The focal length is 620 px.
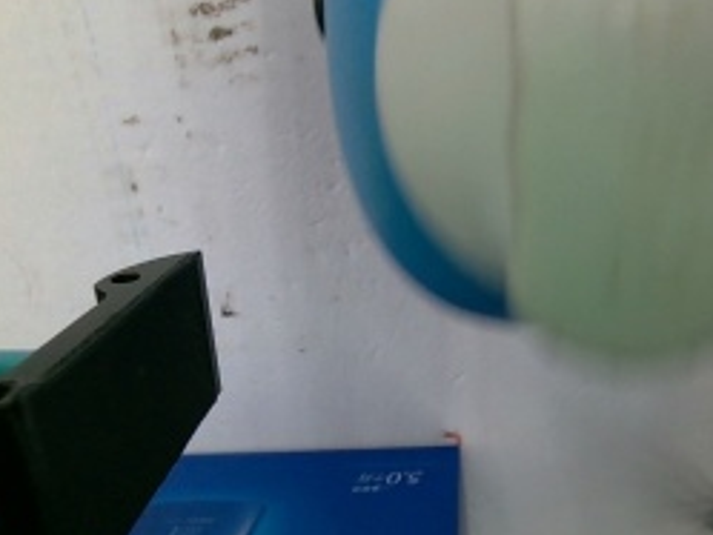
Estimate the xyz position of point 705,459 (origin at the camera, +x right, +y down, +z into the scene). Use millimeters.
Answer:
(187, 104, 309)

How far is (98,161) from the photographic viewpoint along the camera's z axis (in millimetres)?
319

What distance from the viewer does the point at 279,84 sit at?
0.297m

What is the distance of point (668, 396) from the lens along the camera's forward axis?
0.995 ft

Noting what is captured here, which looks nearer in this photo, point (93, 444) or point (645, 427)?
point (93, 444)

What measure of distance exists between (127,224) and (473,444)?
209 millimetres

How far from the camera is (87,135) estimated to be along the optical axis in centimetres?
31.7

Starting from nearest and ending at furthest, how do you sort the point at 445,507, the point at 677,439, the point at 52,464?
the point at 52,464 < the point at 445,507 < the point at 677,439

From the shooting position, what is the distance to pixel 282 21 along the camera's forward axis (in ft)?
0.950

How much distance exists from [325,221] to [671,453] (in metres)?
0.220

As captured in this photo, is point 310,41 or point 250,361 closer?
point 310,41

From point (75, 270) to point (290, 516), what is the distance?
16.3 centimetres

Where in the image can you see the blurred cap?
(619,138)

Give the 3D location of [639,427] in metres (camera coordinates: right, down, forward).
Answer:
(0.150, 0.085, 0.311)

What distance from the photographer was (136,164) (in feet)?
1.037

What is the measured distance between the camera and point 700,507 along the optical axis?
0.317 metres

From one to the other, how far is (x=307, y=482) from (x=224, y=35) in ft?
0.714

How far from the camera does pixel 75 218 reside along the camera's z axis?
32.9 centimetres
